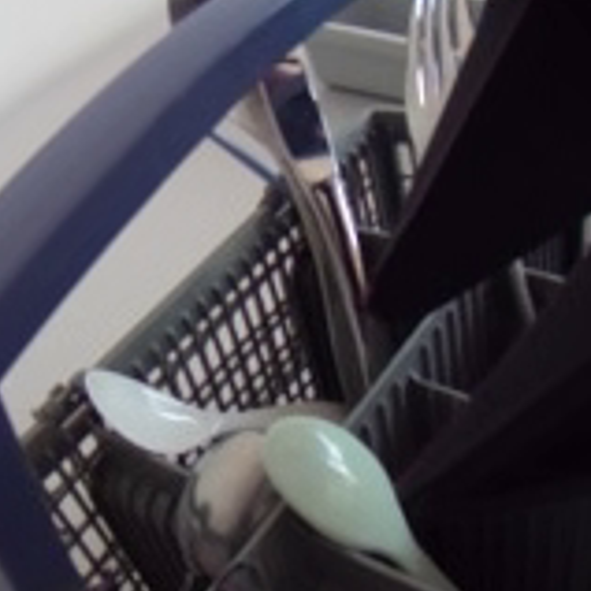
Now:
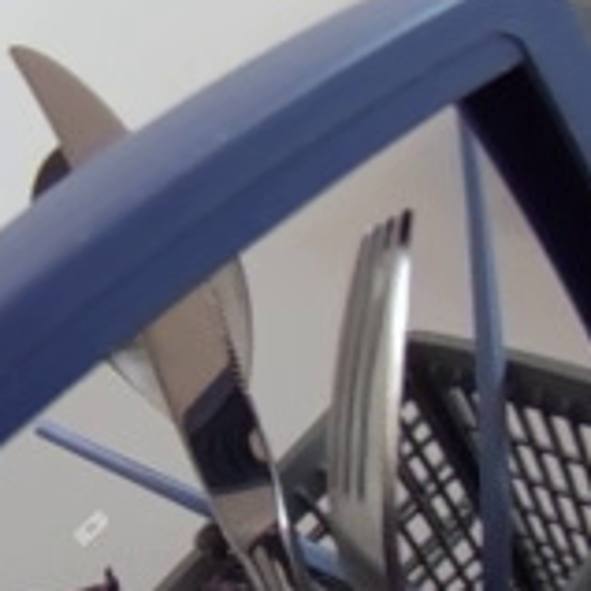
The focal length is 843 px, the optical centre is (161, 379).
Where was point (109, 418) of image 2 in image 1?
out of view
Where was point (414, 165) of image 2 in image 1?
hidden
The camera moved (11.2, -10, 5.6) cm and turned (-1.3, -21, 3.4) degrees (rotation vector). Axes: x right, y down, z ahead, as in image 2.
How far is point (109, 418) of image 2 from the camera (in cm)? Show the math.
Match in image 1: out of view, so can't triangulate
Depth: about 47.1 cm
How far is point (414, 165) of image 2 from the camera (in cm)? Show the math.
Match in image 1: hidden, so can't triangulate
Depth: about 46.5 cm
